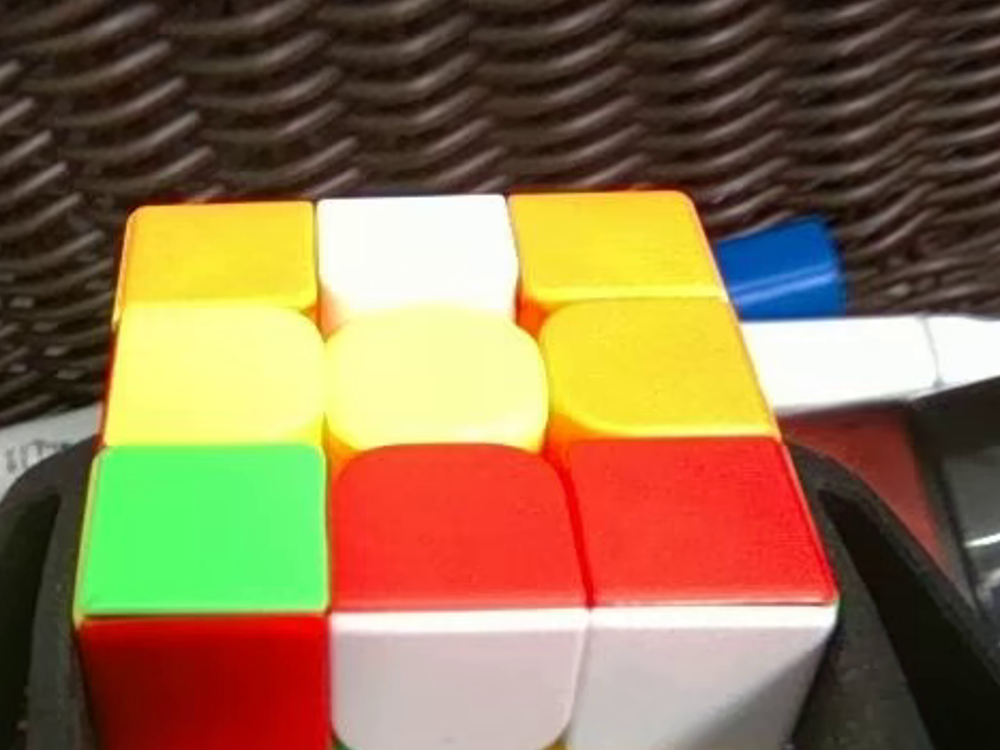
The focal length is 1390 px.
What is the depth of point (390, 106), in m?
0.189
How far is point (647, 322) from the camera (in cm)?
12.2
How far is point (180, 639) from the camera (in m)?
0.102
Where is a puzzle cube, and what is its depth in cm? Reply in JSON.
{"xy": [461, 592], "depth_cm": 10.2}
